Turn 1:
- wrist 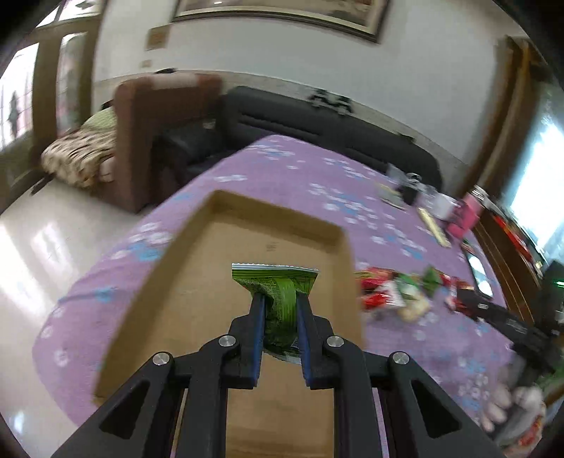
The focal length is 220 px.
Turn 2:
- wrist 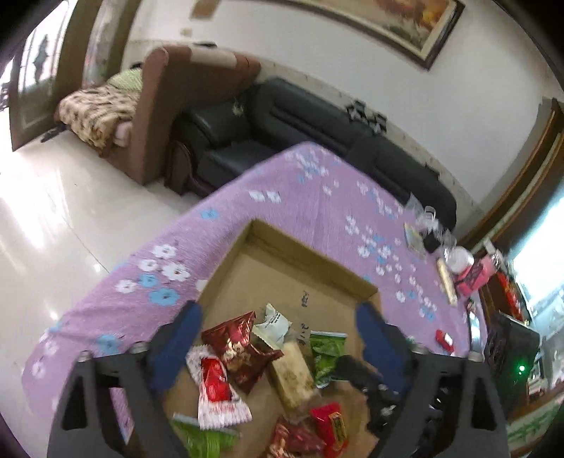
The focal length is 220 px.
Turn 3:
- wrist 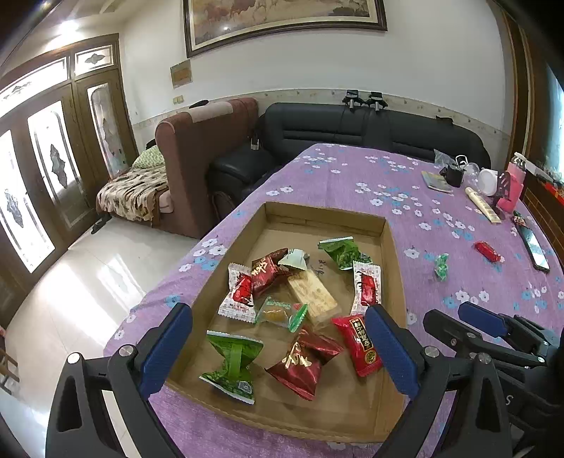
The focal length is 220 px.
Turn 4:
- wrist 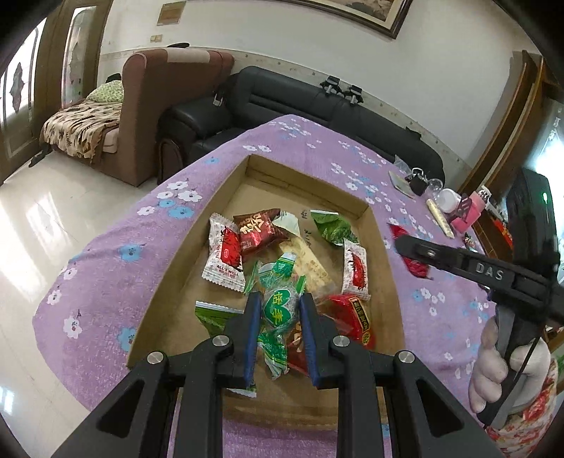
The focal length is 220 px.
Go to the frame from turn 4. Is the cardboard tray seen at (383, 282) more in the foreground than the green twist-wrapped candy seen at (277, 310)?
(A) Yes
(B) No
(B) No
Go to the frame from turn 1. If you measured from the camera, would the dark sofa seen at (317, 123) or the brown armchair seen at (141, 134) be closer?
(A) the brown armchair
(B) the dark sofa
(A) the brown armchair
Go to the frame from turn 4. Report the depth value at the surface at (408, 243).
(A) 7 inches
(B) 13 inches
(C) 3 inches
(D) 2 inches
(A) 7 inches
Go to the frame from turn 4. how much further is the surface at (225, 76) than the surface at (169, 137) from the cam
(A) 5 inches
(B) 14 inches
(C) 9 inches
(C) 9 inches
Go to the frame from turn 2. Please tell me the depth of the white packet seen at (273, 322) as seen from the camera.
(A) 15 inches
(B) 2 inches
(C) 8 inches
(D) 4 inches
(C) 8 inches
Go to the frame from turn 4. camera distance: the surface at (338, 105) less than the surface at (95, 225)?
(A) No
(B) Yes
(A) No
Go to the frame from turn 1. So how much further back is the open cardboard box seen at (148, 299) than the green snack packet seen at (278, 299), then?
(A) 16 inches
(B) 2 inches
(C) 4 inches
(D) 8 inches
(B) 2 inches
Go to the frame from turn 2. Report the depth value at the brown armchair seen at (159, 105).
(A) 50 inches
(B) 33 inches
(B) 33 inches
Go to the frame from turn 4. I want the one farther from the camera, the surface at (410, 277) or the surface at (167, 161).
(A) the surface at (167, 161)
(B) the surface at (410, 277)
(A) the surface at (167, 161)
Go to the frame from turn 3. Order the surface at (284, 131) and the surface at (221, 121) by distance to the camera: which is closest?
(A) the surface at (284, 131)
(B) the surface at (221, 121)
(B) the surface at (221, 121)
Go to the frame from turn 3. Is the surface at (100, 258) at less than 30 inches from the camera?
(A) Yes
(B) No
(B) No
